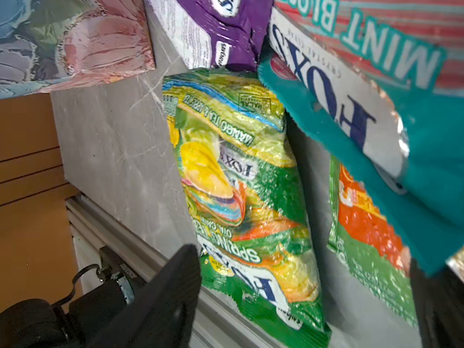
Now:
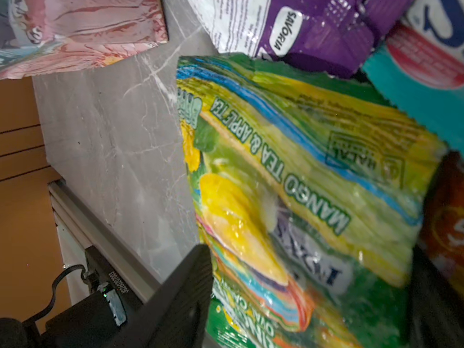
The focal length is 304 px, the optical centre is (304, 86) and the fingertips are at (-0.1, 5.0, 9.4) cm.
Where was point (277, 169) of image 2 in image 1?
[216, 120]
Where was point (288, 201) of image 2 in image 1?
[223, 135]
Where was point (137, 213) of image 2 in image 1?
[142, 204]
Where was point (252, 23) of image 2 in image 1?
[204, 51]
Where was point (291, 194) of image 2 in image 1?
[224, 131]
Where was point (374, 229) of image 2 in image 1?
[264, 138]
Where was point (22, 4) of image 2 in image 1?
[63, 51]
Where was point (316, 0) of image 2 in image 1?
[232, 37]
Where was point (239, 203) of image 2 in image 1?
[203, 155]
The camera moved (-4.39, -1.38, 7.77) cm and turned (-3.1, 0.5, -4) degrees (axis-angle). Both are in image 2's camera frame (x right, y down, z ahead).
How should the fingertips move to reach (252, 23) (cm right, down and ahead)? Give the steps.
In image 1: (204, 51)
Lens distortion: small
With the camera's turn undone = (204, 51) rotated by (3.1, -0.5, 4) degrees = (203, 27)
Parallax in x = 203 - 252 = -49 px
Pixels from centre = 203 - 304 = -101 px
Depth = (focal length * move right - pixels from centre * move ahead) / parallax = (304 * (-4.39) - (-101) * 7.77) / (-49) = (-1334.56 - (-784.77)) / (-49) = -549.79 / (-49) = 11.2 cm
Right of the camera = (x - centre x) * depth / focal length = (252 - 304) * 11.2 / 304 = -1.9 cm
Down from the camera = (y - centre y) * depth / focal length = (23 - 86) * 11.2 / 304 = -2.3 cm
From the fingertips = (right, down, depth) - fingertips = (-1.9, -2.3, 11.2) - (-0.1, 5.0, 9.4) = (-1.8, -7.3, 1.8) cm
Between the fingers? no
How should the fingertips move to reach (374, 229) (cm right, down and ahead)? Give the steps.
In image 1: (264, 138)
Lens distortion: small
With the camera's turn undone = (264, 138) rotated by (3.1, -0.5, 4) degrees = (259, 118)
Parallax in x = 259 - 374 = -115 px
Pixels from centre = 259 - 304 = -45 px
Depth = (focal length * move right - pixels from centre * move ahead) / parallax = (304 * (-4.39) - (-45) * 7.77) / (-115) = (-1334.56 - (-349.65)) / (-115) = -984.91 / (-115) = 8.6 cm
Right of the camera ~ 2.0 cm
Down from the camera ~ 3.8 cm
From the fingertips = (right, down, depth) - fingertips = (2.0, 3.8, 8.6) - (-0.1, 5.0, 9.4) = (2.1, -1.2, -0.8) cm
Between the fingers? maybe
